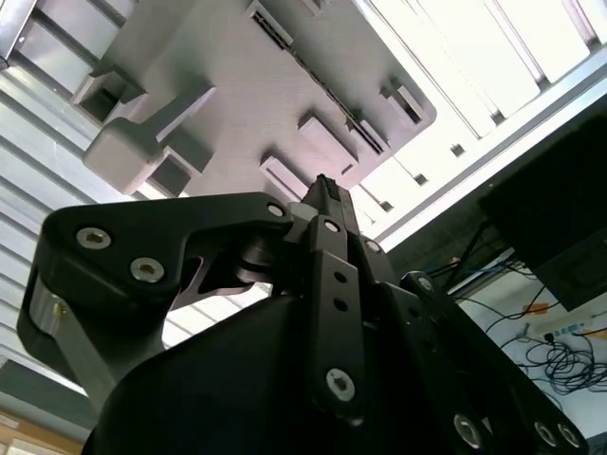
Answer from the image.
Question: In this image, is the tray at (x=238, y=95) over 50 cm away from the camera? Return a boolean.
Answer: False

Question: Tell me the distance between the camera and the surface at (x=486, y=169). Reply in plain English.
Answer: The depth of the surface at (x=486, y=169) is 33 cm.

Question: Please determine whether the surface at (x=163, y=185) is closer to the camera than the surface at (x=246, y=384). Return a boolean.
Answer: False

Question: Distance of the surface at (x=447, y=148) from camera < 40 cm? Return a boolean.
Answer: True

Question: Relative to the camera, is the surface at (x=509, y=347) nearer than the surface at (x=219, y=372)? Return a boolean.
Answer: False

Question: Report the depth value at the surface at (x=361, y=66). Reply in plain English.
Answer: From where the picture was taken, the surface at (x=361, y=66) is about 28 cm away.

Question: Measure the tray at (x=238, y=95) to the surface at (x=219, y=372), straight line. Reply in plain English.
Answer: The direct distance between the tray at (x=238, y=95) and the surface at (x=219, y=372) works out to 27 cm.

